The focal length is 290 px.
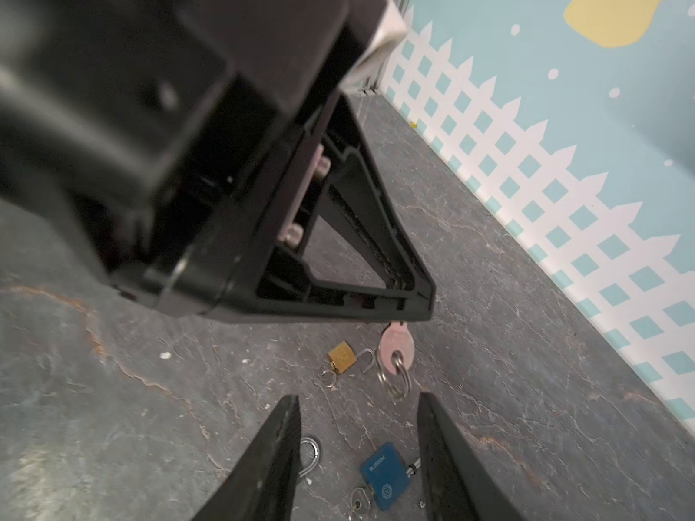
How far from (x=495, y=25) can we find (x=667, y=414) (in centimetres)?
63.9

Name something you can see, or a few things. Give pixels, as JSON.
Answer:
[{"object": "key", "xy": [396, 347]}]

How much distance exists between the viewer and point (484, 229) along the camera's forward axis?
1.717ft

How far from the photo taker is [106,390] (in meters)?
0.266

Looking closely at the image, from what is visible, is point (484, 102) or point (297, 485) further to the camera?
point (484, 102)

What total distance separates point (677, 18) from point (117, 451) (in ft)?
2.387

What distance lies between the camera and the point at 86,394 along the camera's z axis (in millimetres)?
261

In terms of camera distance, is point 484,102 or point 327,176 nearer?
point 327,176

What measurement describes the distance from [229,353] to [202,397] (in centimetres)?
4.2

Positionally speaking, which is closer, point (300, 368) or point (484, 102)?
point (300, 368)

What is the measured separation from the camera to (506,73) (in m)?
0.493

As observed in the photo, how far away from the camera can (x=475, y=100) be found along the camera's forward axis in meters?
0.550

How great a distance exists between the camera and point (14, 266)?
11.58 inches

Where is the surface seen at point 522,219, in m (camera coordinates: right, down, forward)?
(0.341, -0.075, 0.551)

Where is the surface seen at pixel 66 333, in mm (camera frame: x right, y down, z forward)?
(-255, 61, 278)

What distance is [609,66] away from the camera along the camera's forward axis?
38.9 cm

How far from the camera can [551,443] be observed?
350 mm

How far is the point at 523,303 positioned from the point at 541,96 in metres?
0.322
